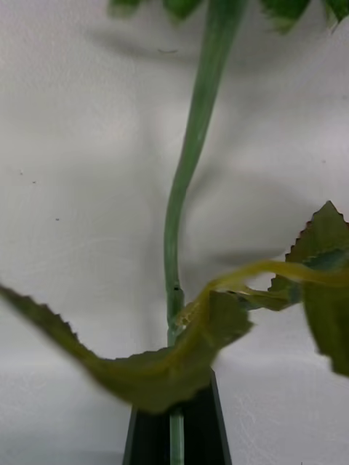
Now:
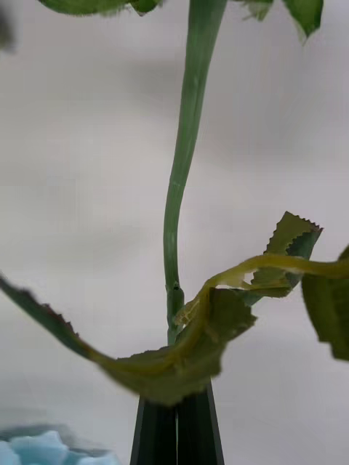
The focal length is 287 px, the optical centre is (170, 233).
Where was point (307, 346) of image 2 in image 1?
out of view
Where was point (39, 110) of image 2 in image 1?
out of view
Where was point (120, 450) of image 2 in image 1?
out of view
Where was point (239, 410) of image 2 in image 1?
out of view
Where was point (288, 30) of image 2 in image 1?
out of view
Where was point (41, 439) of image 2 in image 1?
out of view
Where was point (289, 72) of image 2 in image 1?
out of view
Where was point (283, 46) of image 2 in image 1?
out of view
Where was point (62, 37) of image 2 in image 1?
out of view
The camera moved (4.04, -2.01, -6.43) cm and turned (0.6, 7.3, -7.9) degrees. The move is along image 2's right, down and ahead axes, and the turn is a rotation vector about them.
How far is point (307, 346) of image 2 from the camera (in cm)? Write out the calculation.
Same point in image 1: out of view, so can't triangulate
Depth ≈ 18.3 cm
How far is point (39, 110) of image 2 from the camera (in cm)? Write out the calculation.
Same point in image 1: out of view, so can't triangulate
Depth ≈ 13.1 cm
